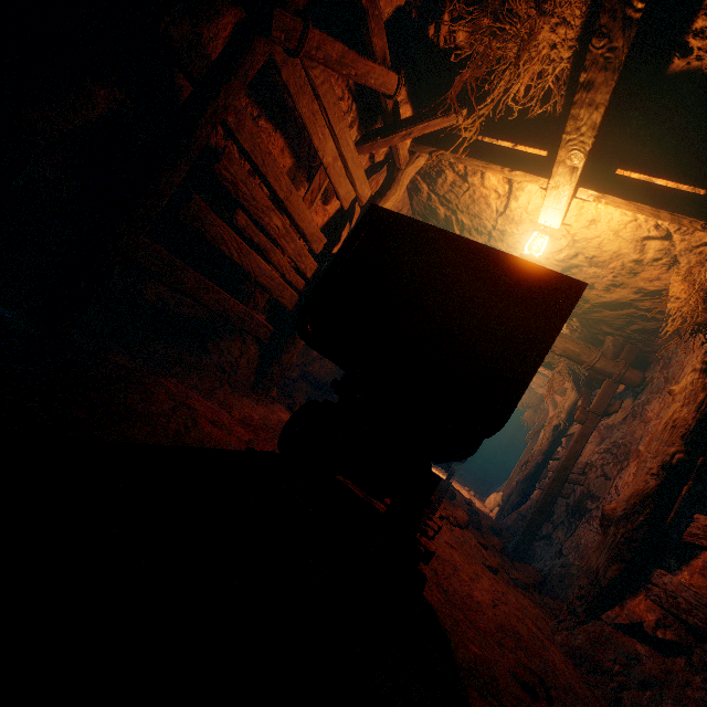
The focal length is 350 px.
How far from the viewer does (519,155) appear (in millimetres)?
4188

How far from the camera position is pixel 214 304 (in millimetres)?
3637

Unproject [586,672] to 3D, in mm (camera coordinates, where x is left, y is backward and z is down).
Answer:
(-1765, -2684, 2419)

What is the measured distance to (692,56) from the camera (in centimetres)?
279

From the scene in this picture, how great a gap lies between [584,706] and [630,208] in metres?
4.33

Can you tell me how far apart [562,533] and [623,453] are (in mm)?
2211

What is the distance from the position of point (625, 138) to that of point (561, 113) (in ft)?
2.36

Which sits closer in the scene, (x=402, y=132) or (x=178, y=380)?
(x=178, y=380)

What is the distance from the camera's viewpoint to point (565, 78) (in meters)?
3.32

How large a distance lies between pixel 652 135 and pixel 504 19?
6.03 feet

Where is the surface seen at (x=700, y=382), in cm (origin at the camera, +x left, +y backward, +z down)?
(-319, -324, 27)

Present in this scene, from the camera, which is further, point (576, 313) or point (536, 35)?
point (576, 313)

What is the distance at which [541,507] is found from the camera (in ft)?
21.1

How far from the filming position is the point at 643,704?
93.7 inches

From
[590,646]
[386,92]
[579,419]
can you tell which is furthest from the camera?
[579,419]

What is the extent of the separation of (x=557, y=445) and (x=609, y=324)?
3702 millimetres

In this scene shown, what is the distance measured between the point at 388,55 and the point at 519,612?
5.50 metres

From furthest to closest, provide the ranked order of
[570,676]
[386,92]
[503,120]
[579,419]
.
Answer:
[579,419]
[503,120]
[386,92]
[570,676]

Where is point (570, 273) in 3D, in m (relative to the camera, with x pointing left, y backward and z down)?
(-3.55, -5.79, -1.31)

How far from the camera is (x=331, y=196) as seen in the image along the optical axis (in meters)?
4.64

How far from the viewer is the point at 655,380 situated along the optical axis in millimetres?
6211

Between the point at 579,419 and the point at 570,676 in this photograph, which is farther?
the point at 579,419

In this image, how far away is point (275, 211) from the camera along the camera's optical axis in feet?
12.2
